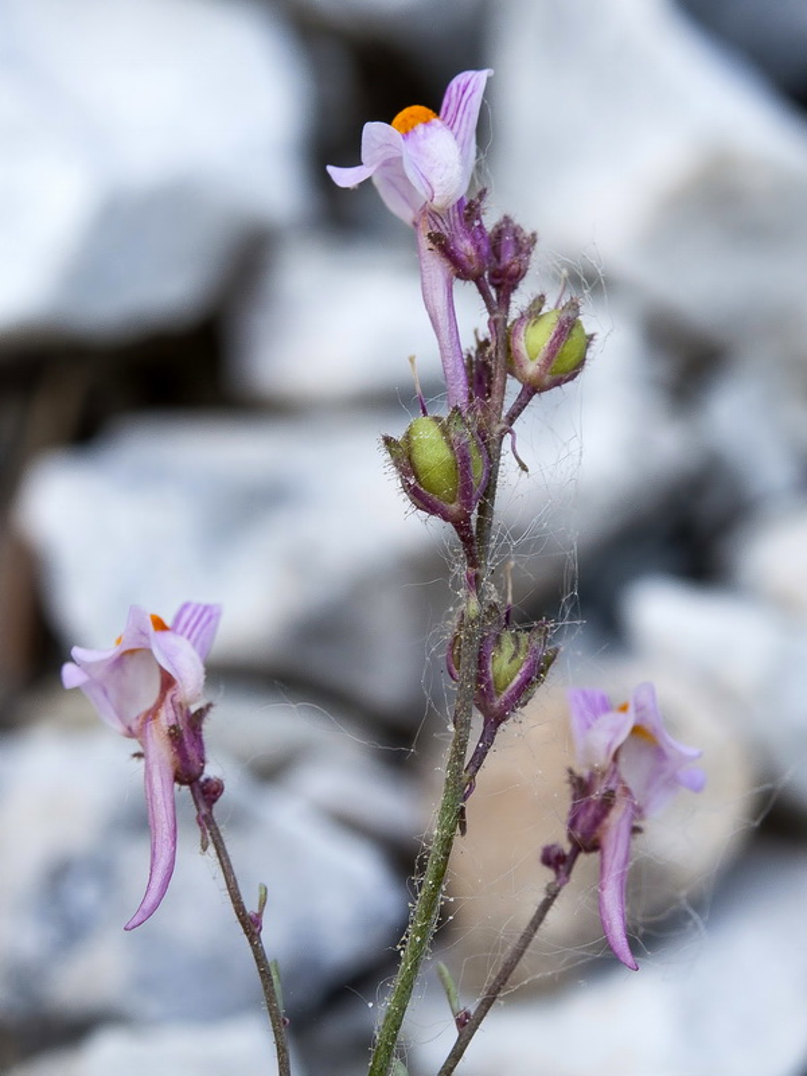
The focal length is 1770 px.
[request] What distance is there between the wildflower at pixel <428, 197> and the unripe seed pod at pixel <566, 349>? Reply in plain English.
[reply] Around 0.012 m, point to point.
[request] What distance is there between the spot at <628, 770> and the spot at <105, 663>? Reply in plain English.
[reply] Around 0.034 m, point to point.
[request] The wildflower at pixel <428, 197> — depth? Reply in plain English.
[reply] It's about 0.106 m away.
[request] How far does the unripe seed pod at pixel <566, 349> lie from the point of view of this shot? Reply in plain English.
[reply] Depth: 0.105 m.
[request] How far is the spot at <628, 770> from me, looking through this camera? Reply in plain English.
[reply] I'd estimate 0.115 m.
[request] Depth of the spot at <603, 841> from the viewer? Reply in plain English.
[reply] Estimated at 0.114 m.
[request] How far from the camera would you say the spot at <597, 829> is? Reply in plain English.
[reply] Approximately 0.114 m.
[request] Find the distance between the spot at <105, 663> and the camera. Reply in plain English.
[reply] About 0.109 m.
